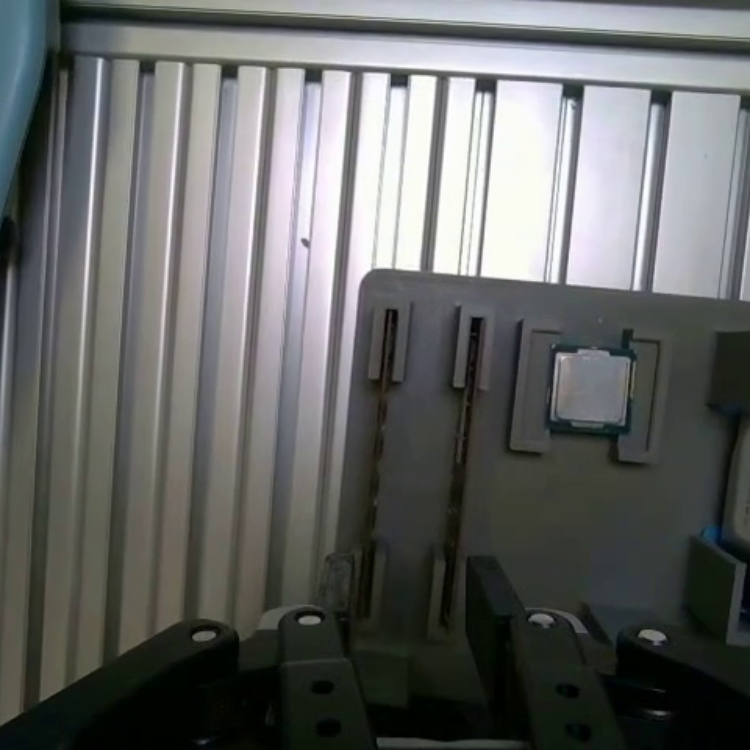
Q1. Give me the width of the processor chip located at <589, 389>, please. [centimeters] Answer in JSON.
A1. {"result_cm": 3}

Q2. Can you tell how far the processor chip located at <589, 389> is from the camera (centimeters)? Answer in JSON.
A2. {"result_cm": 27}

